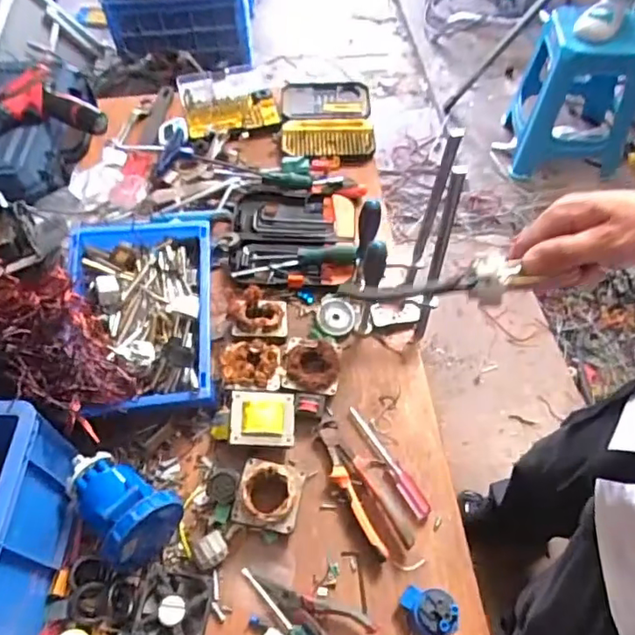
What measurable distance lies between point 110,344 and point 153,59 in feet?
6.774

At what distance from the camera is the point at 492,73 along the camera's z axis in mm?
2642

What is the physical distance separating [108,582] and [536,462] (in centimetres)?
64.3

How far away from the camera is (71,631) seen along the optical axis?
0.648 metres

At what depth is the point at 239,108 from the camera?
1224mm

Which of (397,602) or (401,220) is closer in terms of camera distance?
(397,602)

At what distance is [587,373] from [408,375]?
1.051m

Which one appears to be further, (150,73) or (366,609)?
(150,73)

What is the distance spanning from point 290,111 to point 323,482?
0.864 metres

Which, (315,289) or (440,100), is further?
(440,100)

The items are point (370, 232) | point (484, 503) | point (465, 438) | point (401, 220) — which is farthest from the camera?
point (401, 220)

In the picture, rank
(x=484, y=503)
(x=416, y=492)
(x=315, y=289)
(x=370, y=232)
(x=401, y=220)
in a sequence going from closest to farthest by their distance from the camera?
(x=416, y=492)
(x=370, y=232)
(x=315, y=289)
(x=484, y=503)
(x=401, y=220)

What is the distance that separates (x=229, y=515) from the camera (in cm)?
73.6

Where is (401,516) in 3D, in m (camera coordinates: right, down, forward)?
(0.111, 0.264, 0.743)

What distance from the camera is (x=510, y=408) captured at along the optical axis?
5.247 ft

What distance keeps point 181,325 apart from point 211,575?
13.34 inches

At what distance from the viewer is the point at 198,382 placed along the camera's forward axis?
30.05 inches

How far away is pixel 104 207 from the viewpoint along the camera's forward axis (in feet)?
3.378

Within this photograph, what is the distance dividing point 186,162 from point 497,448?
1079 mm

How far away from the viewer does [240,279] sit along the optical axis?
3.156ft

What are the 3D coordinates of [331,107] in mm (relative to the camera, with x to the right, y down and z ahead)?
(30, -460, 1227)

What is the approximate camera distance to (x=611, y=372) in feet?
5.523

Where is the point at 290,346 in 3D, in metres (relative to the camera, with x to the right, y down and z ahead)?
(-0.041, 0.045, 0.860)
